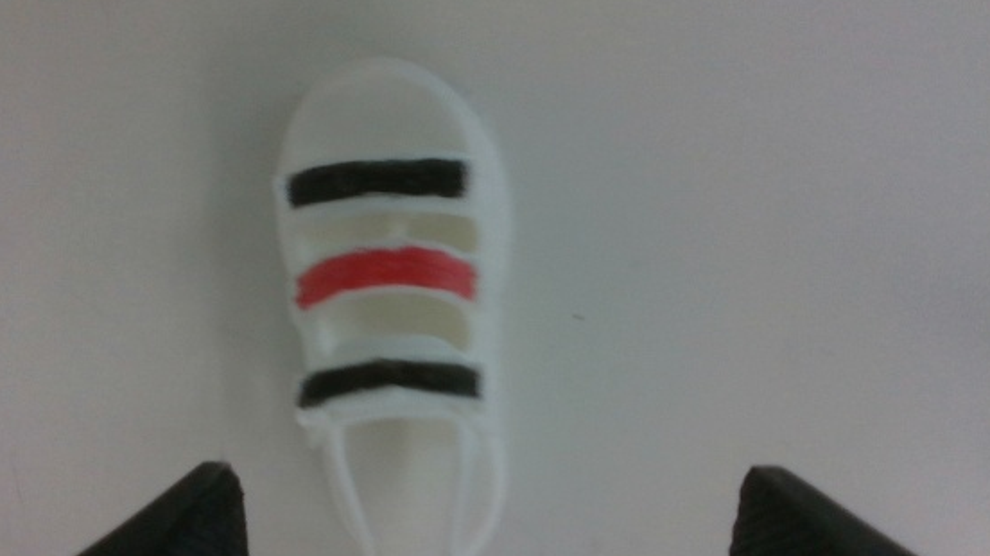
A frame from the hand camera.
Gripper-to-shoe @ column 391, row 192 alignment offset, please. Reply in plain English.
The in-plane displacement between the gripper axis and the shoe @ column 391, row 192 amounts to 1.9 centimetres left and 2.9 centimetres up.
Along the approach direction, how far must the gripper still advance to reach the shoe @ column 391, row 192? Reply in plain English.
The forward offset of the shoe @ column 391, row 192 from the gripper's fingertips along the gripper's pointing direction is 9.3 centimetres.
